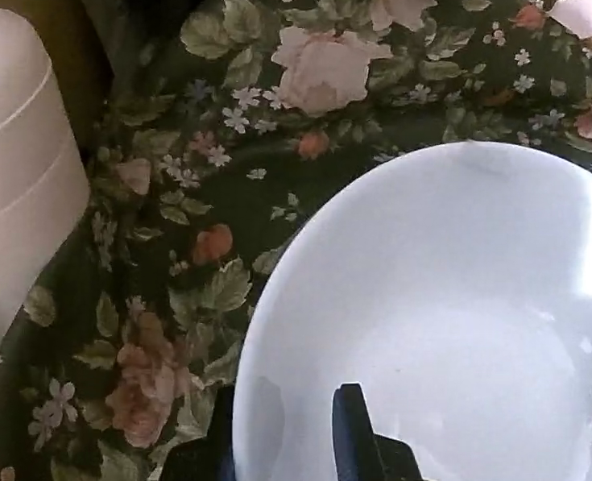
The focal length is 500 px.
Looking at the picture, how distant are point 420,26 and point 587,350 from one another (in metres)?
0.182

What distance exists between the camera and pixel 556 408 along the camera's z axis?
137 mm

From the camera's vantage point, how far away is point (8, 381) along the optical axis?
0.436ft

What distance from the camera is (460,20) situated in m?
0.242

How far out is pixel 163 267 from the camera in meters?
0.233

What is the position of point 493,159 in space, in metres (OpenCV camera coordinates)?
(0.056, -0.023, 0.132)

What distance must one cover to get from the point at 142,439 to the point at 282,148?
0.579ft

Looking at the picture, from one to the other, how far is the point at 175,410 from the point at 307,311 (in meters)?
0.093

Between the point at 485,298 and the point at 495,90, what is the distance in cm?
18.0

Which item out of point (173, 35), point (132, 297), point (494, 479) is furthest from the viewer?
point (173, 35)

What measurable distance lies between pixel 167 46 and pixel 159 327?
142mm

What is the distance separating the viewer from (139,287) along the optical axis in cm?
21.8

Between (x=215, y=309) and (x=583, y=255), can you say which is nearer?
(x=583, y=255)

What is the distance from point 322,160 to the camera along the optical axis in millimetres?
281

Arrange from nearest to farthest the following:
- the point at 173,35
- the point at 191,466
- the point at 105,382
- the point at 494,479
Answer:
the point at 191,466 < the point at 494,479 < the point at 105,382 < the point at 173,35

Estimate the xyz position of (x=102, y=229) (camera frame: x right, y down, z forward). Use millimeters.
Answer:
(-76, -5, 185)

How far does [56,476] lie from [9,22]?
6.24 inches

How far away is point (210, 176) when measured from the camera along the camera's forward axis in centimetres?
27.5

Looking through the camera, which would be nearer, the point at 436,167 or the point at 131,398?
the point at 436,167

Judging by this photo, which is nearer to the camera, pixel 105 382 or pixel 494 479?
pixel 494 479

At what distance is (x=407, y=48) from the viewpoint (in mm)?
248

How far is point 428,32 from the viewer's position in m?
0.244

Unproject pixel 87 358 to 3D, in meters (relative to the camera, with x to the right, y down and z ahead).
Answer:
(-0.078, 0.043, 0.169)
